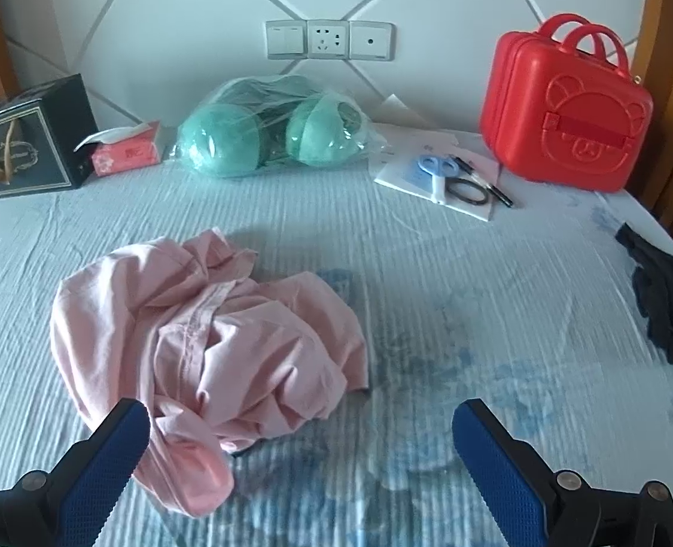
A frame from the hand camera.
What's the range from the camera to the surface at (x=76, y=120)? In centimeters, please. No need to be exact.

47cm from the camera.

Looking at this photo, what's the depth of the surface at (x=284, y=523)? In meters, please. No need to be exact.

About 0.22m.

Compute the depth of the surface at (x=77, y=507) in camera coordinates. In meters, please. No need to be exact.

That's 0.05m.

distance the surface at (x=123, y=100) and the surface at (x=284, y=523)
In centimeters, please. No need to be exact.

Straight line: 89cm.

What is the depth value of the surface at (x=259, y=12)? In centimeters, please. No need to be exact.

About 59cm.

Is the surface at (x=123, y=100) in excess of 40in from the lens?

Nope.

